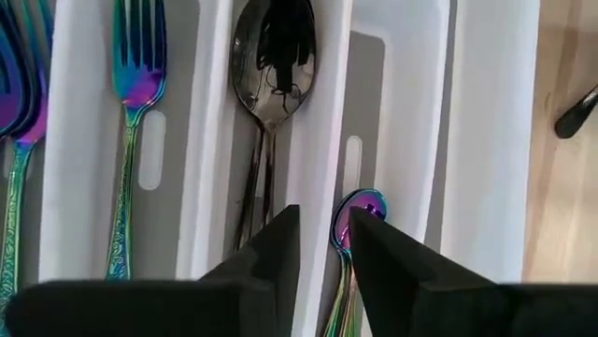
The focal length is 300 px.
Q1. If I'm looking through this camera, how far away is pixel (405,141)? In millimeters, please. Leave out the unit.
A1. 188

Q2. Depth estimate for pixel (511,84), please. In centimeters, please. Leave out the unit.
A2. 18.4

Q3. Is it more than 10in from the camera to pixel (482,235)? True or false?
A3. false

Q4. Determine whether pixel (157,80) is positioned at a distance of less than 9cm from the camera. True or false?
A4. false

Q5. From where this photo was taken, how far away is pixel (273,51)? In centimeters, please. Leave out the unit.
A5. 15.7

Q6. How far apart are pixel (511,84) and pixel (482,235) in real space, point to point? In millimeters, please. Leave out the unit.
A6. 96

